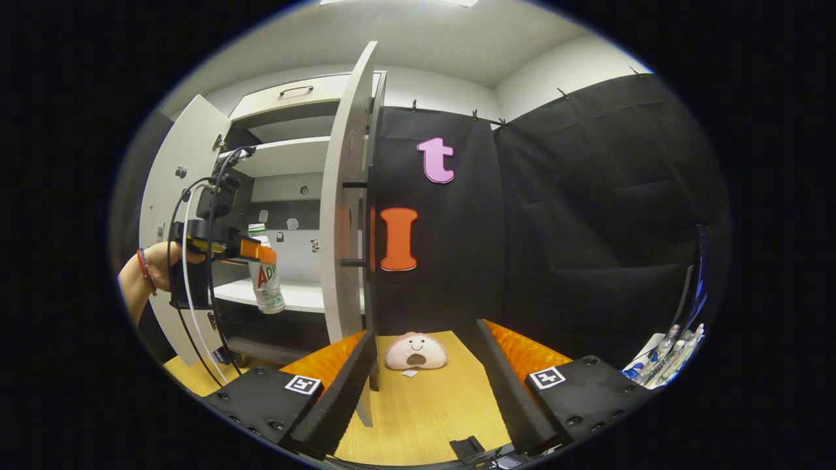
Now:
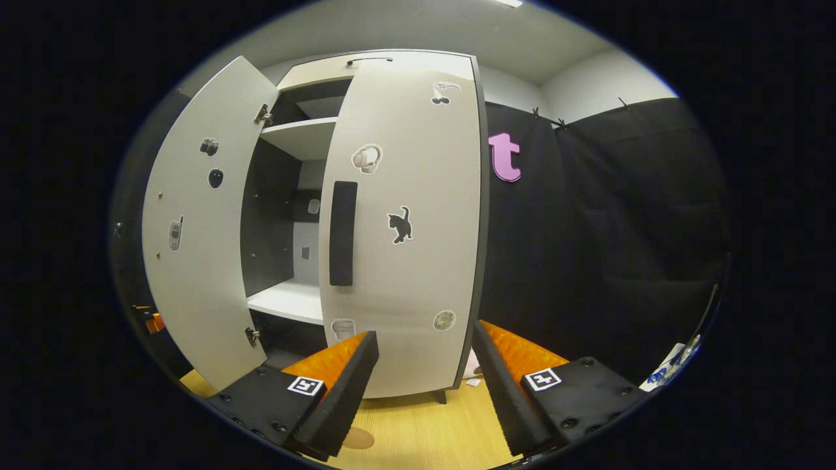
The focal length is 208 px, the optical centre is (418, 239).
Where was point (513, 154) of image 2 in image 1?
[446, 157]
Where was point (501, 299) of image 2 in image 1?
[442, 294]
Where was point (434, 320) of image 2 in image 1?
hidden
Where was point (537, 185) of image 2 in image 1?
[473, 184]
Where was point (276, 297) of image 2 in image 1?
[237, 289]
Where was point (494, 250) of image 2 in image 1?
[429, 248]
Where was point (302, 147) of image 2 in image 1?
[256, 167]
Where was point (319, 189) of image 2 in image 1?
[267, 201]
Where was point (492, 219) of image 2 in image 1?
[425, 219]
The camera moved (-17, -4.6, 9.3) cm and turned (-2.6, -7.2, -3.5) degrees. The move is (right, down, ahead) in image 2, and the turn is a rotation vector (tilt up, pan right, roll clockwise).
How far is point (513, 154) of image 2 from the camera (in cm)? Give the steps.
Same point in image 1: (446, 157)
Lens distortion: too large to triangulate
Depth ≈ 91.0 cm
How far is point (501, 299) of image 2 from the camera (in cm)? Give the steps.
Same point in image 1: (442, 294)
Lens distortion: too large to triangulate
Depth ≈ 92.5 cm
